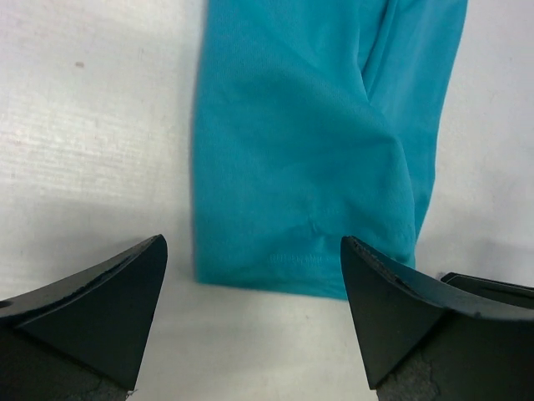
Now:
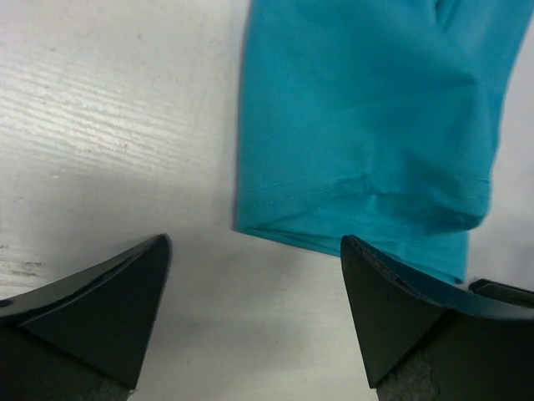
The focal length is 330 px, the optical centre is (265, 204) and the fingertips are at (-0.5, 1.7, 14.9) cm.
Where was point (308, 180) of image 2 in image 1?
[260, 229]
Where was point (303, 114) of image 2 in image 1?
[252, 173]
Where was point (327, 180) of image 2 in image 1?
[279, 228]
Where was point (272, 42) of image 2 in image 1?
[218, 114]
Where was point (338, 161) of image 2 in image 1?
[285, 211]
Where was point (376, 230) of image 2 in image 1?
[327, 268]
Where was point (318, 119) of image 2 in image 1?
[266, 175]
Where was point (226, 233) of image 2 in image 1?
[188, 281]
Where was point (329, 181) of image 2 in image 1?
[279, 230]
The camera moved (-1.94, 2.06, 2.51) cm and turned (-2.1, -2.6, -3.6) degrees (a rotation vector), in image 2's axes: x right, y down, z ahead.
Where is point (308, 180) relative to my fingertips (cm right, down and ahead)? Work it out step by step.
Match in image 1: (260, 229)
Lens distortion: small
Corrected for the turn = (260, 229) rotated by (2.1, 2.6, 3.6) degrees = (274, 217)
Parallax in y = 217 - 180 = 37 px
Pixels from centre = 217 - 204 = 13 px
Depth = (focal length · move down - pixels from centre · move ahead) / parallax = (330 · 2.06 - 13 · 2.51) / 37 = (679.8 - 32.63) / 37 = 647.17 / 37 = 17.5 cm
Right of the camera = (x - centre x) · depth / focal length = (308 - 265) · 17.5 / 330 = 2.3 cm
Down from the camera = (y - centre y) · depth / focal length = (180 - 204) · 17.5 / 330 = -1.3 cm
Offset = (right, down, depth) - fingertips = (2.3, -1.3, 17.5) - (-0.5, 1.7, 14.9) = (2.8, -3.0, 2.6) cm
Between the fingers? no
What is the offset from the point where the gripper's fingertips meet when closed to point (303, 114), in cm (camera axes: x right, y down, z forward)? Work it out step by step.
Match in image 1: (252, 173)
Lens distortion: small
Corrected for the turn = (252, 173) rotated by (2.1, 2.6, 3.6) degrees = (269, 160)
Parallax in y = 160 - 114 = 46 px
Pixels from centre = 160 - 204 = -44 px
Depth = (focal length · move down - pixels from centre · move ahead) / parallax = (330 · 2.06 - (-44) · 2.51) / 46 = (679.8 - (-110.44)) / 46 = 790.24 / 46 = 17.2 cm
Right of the camera = (x - centre x) · depth / focal length = (303 - 265) · 17.2 / 330 = 2.0 cm
Down from the camera = (y - centre y) · depth / focal length = (114 - 204) · 17.2 / 330 = -4.7 cm
Offset = (right, down, depth) - fingertips = (2.0, -4.7, 17.2) - (-0.5, 1.7, 14.9) = (2.5, -6.4, 2.3) cm
Between the fingers? no
